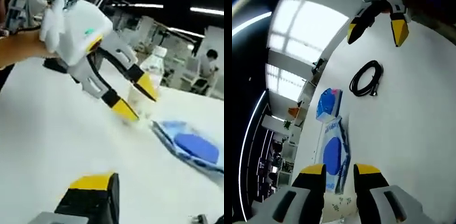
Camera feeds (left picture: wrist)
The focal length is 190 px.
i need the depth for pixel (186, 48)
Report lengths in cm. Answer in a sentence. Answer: From where the picture was taken, pixel (186, 48) is about 462.2 cm away.
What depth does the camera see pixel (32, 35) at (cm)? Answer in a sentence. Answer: Seen from the camera, pixel (32, 35) lies at a depth of 26.8 cm.
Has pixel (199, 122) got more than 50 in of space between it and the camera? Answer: No
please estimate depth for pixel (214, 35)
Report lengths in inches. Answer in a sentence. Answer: The range from the camera to pixel (214, 35) is 166.3 in.
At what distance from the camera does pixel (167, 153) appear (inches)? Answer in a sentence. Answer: The depth of pixel (167, 153) is 13.6 in.
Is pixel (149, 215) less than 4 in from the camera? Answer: No
